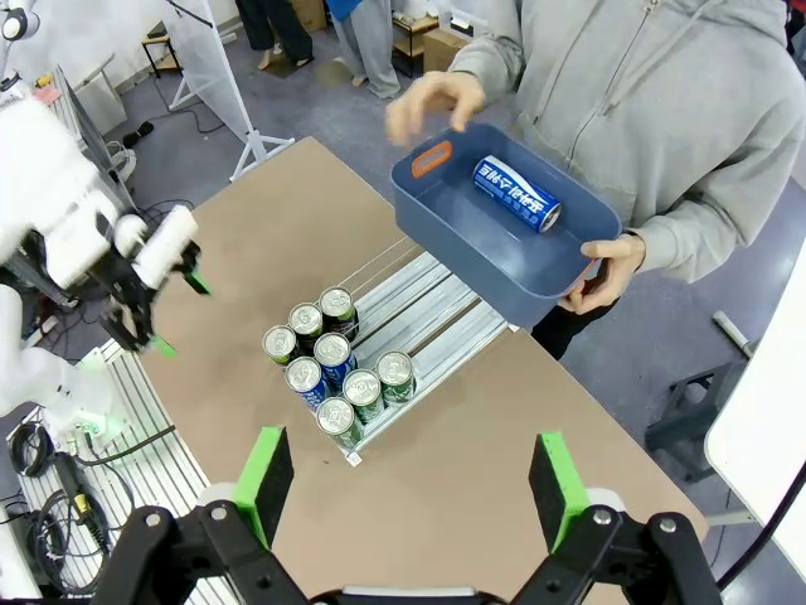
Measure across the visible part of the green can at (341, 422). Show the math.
Actual size: about 4.5 cm
Endpoints: (330, 434), (353, 410)
Size in pixels = sqrt((353 - 330)^2 + (434 - 410)^2) = 33 px
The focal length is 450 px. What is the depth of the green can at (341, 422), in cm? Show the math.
Depth = focal length * actual size / size in pixels = 450 * 4.5 / 33 = 61.4 cm
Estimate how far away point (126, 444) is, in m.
0.838
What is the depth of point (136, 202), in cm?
210.3
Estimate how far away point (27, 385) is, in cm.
62.6
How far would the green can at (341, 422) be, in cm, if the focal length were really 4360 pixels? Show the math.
Depth = focal length * actual size / size in pixels = 4360 * 4.5 / 33 = 594.5 cm
